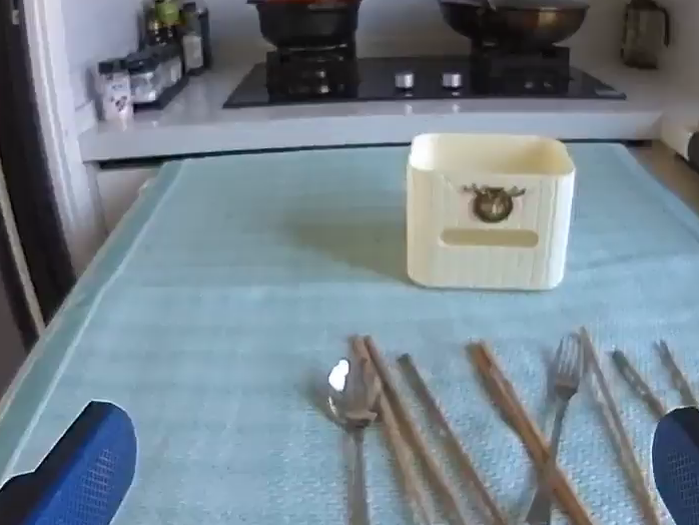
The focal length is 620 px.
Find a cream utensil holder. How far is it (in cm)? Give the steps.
Position in the image: (487, 201)
Edges: (406, 208), (570, 214)
Apparent size = sqrt((570 - 406)^2 + (214 - 208)^2) = 164 px
Physical size: about 15.6 cm
Depth = focal length * physical size / apparent size = 620 * 15.6 / 164 = 59.0 cm
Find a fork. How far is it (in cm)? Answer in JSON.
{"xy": [571, 360], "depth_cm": 49.9}
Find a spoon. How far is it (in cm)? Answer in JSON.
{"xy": [354, 396], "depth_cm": 45.4}
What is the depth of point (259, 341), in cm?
53.8
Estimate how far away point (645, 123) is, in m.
1.003
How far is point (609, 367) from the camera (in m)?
0.492
